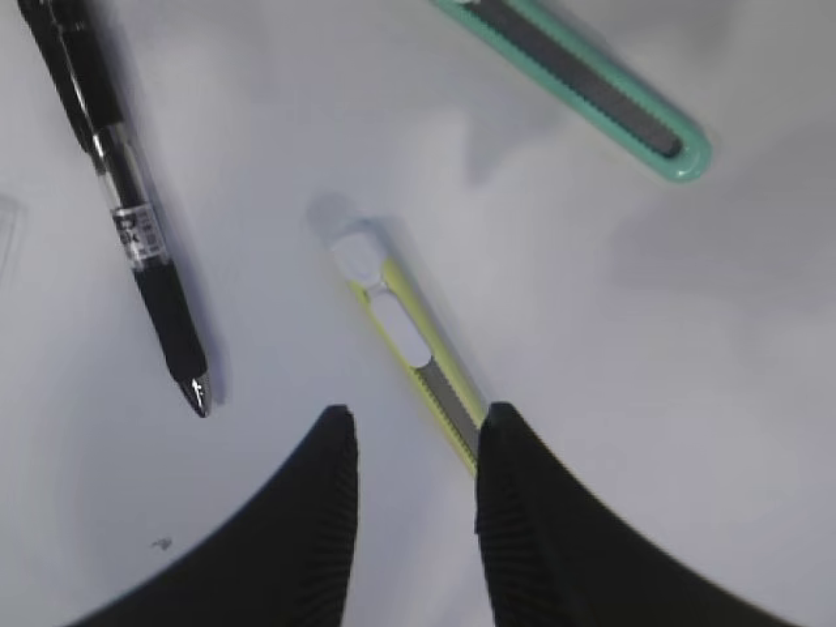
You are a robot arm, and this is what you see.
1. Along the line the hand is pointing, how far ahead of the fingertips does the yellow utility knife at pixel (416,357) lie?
7.0 cm.
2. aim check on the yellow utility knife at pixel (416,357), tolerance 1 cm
No.
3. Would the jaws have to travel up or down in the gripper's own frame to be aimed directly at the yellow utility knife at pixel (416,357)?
Down.
